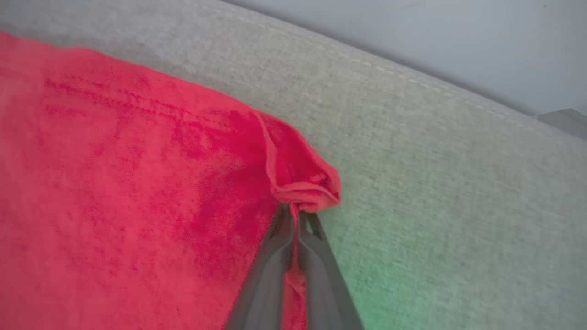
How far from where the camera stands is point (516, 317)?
4.92 inches

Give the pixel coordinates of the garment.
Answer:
(138, 206)
